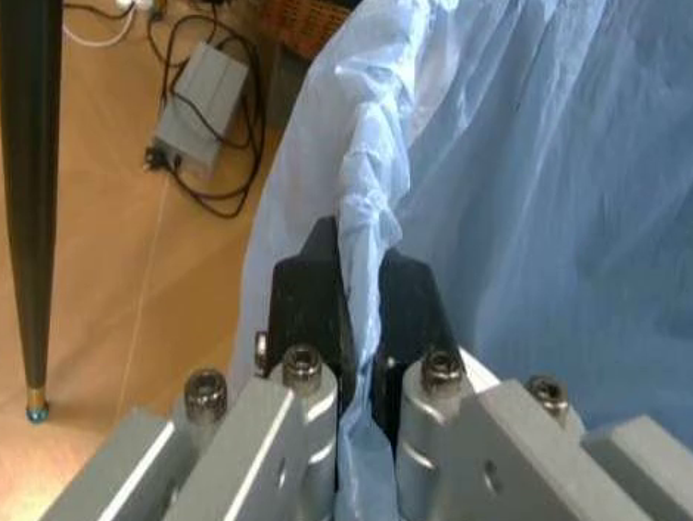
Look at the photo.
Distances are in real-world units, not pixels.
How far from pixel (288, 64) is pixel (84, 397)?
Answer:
671 mm
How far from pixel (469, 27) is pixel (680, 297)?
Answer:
133 mm
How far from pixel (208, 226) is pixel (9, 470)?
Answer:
475 mm
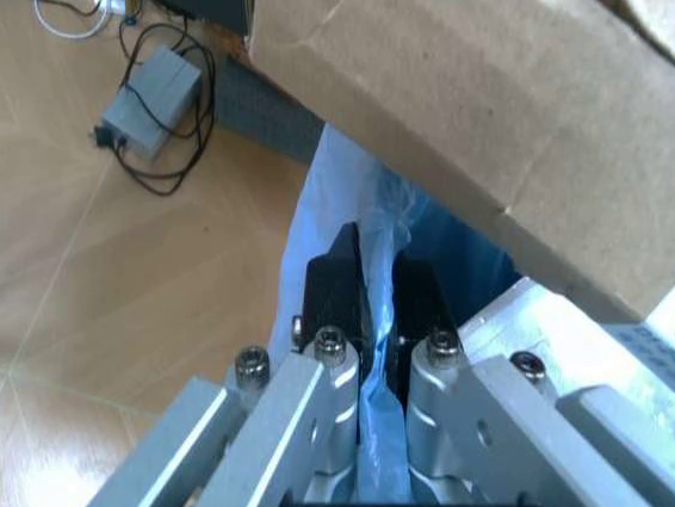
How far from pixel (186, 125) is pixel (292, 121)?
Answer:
290 mm
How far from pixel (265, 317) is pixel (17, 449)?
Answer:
479 mm
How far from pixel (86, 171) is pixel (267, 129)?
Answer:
444 mm
